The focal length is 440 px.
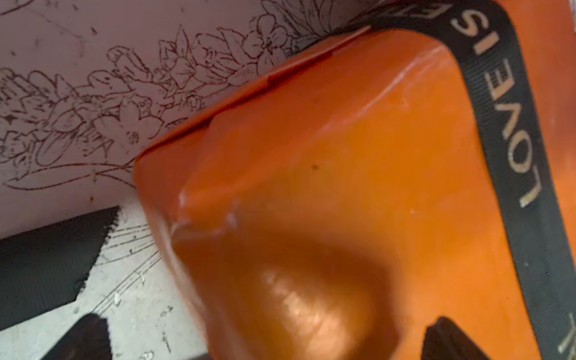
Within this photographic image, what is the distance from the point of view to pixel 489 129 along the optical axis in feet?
0.394

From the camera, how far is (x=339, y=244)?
9.9 centimetres

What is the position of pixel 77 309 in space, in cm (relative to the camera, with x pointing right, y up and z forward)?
(-6.8, -3.8, 14.8)

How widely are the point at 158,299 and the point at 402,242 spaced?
0.309 feet

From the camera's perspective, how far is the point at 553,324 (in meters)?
0.150

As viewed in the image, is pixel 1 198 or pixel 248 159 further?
pixel 1 198

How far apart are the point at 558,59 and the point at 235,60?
0.109 meters

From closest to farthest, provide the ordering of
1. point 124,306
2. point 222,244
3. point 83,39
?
point 222,244 → point 83,39 → point 124,306

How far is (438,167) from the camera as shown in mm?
111

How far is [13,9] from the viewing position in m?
0.120

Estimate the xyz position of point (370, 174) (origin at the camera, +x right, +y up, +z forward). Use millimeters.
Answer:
(18, 2, 100)

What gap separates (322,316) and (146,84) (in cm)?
9.2

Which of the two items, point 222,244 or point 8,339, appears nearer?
point 222,244

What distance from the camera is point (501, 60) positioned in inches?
4.71

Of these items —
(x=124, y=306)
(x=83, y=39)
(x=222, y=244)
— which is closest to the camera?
(x=222, y=244)

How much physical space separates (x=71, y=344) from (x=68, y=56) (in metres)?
0.083

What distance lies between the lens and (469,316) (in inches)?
4.93

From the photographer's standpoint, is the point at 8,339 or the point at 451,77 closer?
the point at 451,77

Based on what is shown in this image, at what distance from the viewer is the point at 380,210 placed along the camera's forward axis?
10.3cm

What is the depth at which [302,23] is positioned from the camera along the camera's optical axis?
175 millimetres

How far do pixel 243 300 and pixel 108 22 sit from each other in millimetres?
96

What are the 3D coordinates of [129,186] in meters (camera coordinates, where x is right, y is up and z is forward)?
(-0.054, -0.001, 0.149)
